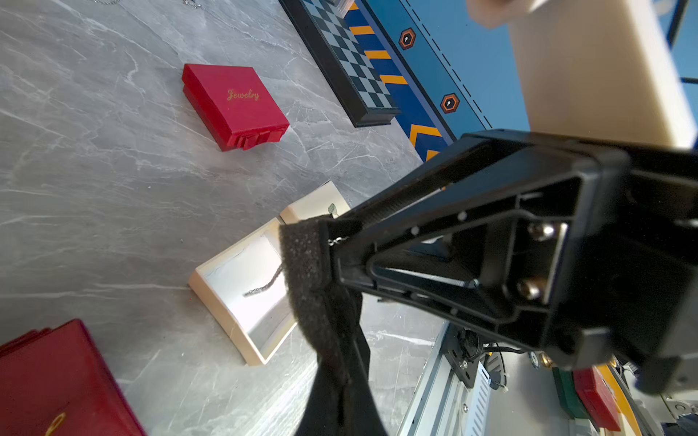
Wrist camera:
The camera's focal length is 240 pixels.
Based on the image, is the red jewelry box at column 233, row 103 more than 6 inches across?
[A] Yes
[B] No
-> [B]
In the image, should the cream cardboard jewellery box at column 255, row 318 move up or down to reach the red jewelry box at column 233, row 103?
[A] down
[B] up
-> [B]
